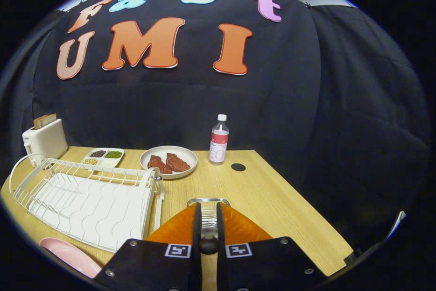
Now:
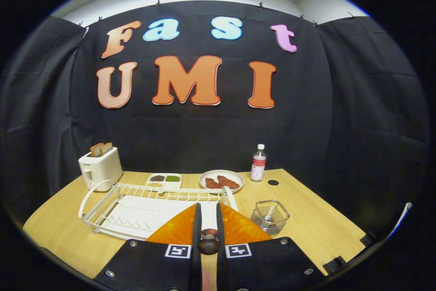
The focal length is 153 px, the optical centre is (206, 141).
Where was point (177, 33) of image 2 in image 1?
[143, 2]
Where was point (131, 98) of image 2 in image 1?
[83, 66]
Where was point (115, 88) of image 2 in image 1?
[71, 58]
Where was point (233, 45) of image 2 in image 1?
[203, 9]
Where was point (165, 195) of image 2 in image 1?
[98, 175]
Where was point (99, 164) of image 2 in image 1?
[35, 136]
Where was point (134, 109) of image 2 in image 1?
[86, 78]
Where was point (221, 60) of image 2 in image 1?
[183, 21]
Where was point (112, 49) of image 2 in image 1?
[79, 24]
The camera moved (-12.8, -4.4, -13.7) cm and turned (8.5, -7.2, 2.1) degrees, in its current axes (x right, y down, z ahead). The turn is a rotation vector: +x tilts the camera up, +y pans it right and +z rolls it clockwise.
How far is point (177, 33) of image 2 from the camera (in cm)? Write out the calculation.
In image 1: (143, 2)
Lens distortion: too large to triangulate
Depth by eye: about 63.7 cm
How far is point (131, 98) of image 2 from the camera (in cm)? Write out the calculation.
In image 1: (83, 66)
Lens distortion: too large to triangulate
Depth by eye: about 71.8 cm
